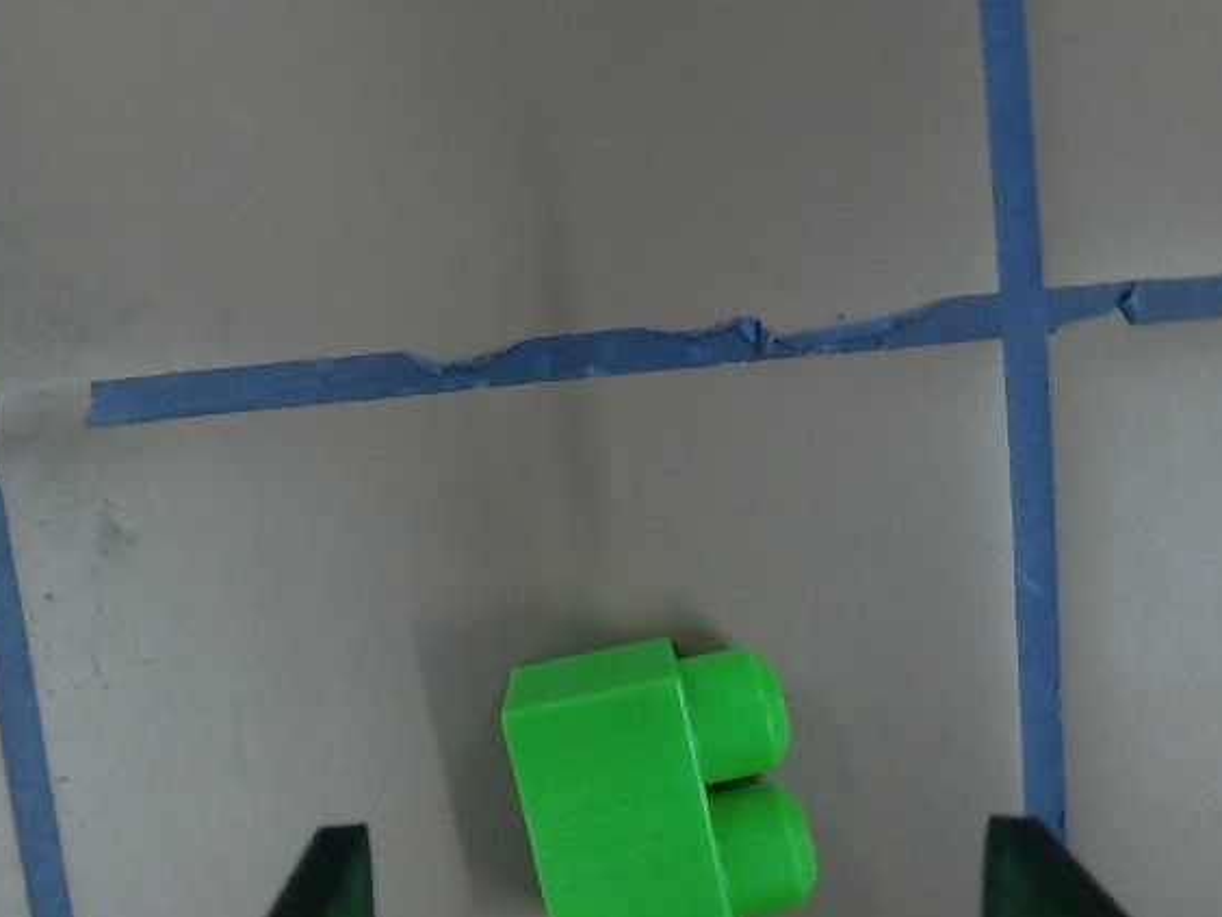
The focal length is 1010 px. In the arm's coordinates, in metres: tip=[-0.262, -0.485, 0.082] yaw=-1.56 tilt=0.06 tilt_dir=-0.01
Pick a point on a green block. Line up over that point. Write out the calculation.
Green block: at (653, 861)
Where the gripper would land: (656, 751)
Offset right in the picture: about -0.001 m
Offset up in the picture: about -0.023 m
Picture right, in the arm's axes = (cos(yaw), sin(yaw)) = (cos(-1.56), sin(-1.56)) = (0.011, -1.000)
Picture up, in the arm's axes = (-sin(yaw), cos(yaw)) = (1.000, 0.011)
Move = offset right * picture right + offset up * picture up = -0.001 * (0.011, -1.000) + (-0.023) * (1.000, 0.011) = (-0.023, 0.001) m
Goal = tip + move = (-0.262, -0.485) + (-0.023, 0.001) = (-0.285, -0.484) m
Length of the move = sqrt((-0.023)^2 + 0.001^2) = 0.023 m
Lined up before moving (within 0.02 m)? 0.023 >= 0.02, so no
